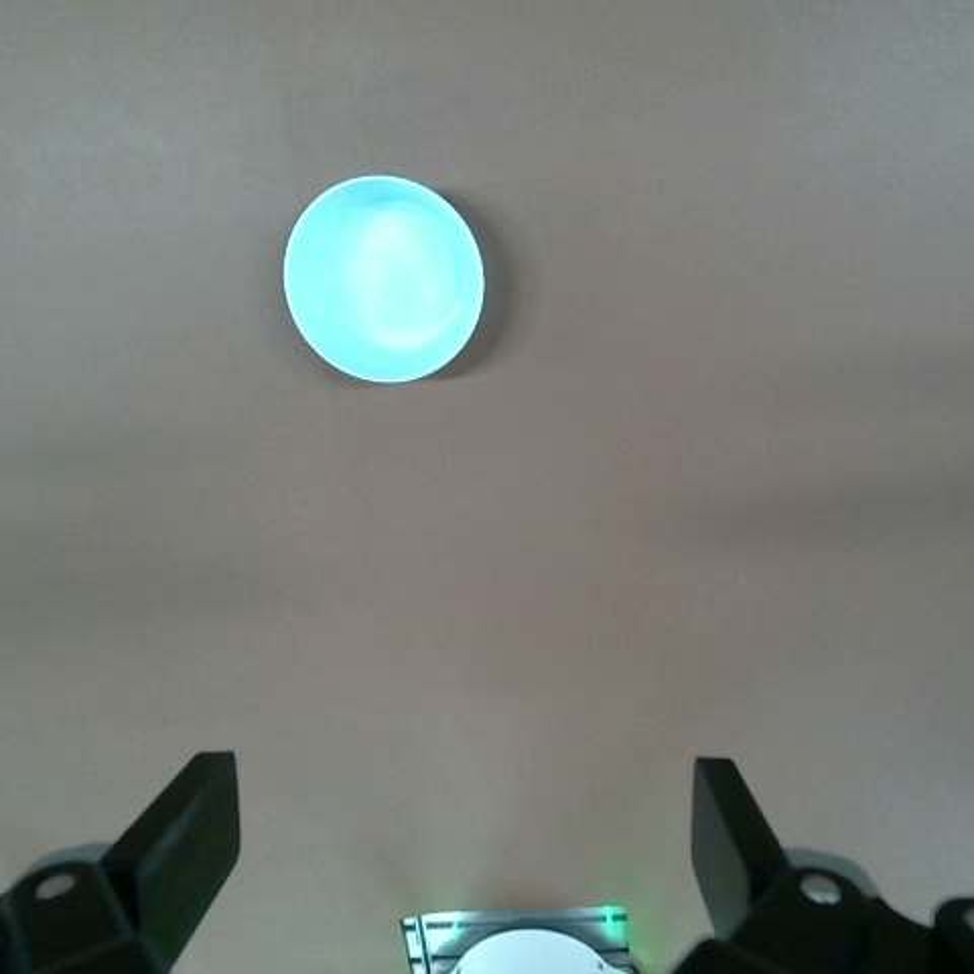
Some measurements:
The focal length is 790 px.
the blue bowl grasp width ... 119 millimetres
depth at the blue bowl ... 498 millimetres
